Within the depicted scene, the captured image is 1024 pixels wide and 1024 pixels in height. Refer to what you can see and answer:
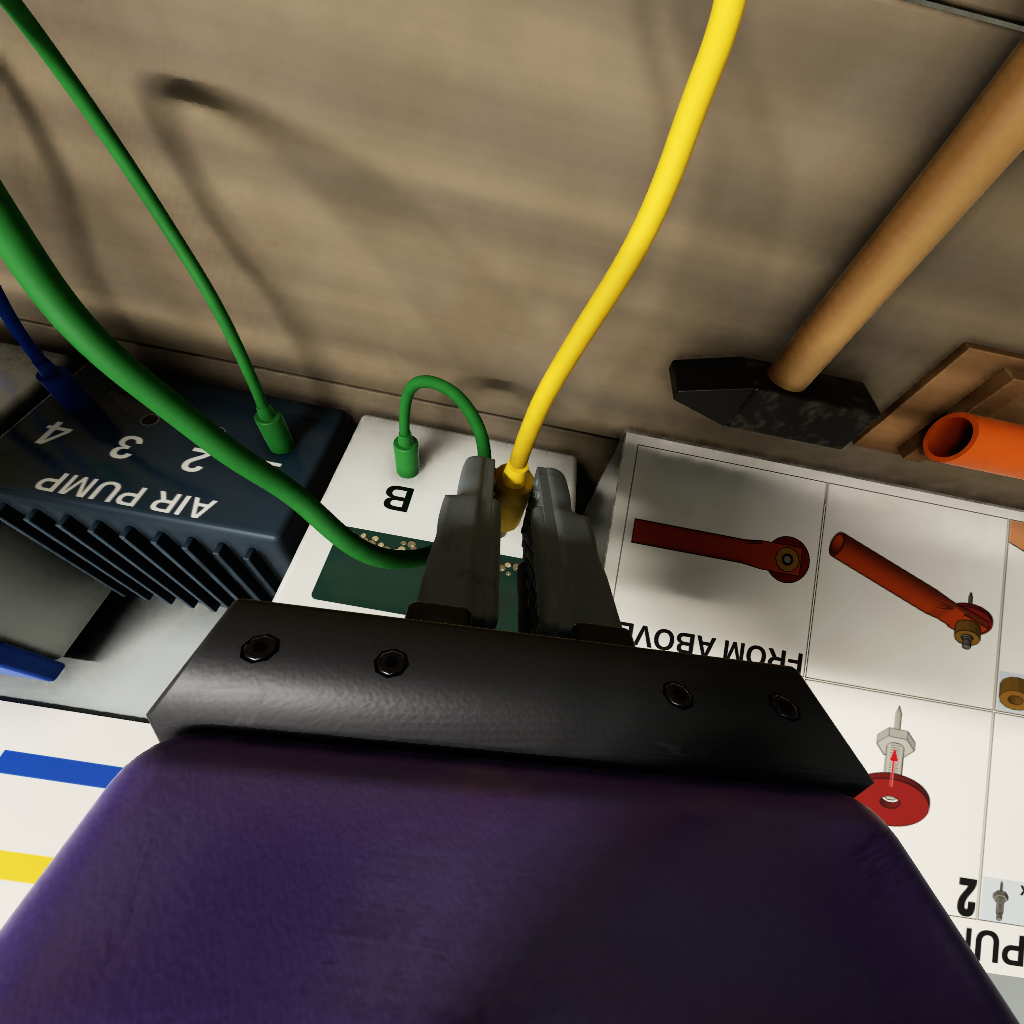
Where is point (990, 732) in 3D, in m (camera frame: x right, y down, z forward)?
(0.319, 0.147, 0.276)

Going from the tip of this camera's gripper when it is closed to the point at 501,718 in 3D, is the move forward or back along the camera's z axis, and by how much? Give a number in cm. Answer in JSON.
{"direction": "back", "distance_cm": 9.8}

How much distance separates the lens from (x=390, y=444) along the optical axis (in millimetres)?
283

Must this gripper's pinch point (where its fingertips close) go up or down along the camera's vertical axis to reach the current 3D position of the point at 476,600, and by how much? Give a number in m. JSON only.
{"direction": "down", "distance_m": 0.025}

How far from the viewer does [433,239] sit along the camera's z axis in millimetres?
199

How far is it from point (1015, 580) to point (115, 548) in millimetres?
590

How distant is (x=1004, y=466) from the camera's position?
0.21 m

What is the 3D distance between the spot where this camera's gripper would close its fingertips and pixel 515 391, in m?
0.13

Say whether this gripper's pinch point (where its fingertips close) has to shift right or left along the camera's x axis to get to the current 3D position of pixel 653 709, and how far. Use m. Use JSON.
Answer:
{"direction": "right", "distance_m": 0.022}

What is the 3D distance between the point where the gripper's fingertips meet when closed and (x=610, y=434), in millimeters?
157

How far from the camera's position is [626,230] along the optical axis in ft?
0.61

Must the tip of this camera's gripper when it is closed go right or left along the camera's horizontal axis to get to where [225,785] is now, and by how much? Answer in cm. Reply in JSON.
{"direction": "left", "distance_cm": 2.8}

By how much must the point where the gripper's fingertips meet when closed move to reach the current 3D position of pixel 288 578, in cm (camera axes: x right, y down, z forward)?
(-11.9, 4.2, 6.8)

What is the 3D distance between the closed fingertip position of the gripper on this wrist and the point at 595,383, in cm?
13.5

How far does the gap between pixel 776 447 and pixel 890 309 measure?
95 mm

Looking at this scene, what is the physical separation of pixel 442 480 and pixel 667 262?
172 millimetres

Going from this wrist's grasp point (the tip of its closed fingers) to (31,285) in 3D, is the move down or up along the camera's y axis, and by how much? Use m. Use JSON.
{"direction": "up", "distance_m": 0.033}

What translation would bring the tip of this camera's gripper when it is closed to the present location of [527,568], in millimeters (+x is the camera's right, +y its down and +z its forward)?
(6, 24, -25)

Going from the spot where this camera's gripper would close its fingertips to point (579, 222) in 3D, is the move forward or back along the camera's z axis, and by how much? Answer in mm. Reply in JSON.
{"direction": "forward", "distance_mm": 32}

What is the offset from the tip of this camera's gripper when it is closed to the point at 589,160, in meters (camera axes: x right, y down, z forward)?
(0.032, -0.136, 0.014)
